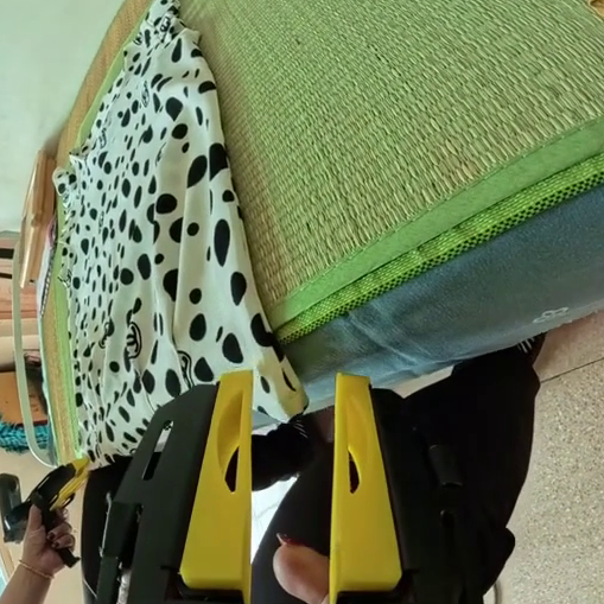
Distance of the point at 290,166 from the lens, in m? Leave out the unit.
0.16
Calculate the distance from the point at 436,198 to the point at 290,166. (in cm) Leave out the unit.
8
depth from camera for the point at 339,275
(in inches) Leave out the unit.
5
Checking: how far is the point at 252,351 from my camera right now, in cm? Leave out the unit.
16
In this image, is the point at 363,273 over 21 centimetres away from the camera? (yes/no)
no
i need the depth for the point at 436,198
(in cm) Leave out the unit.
11
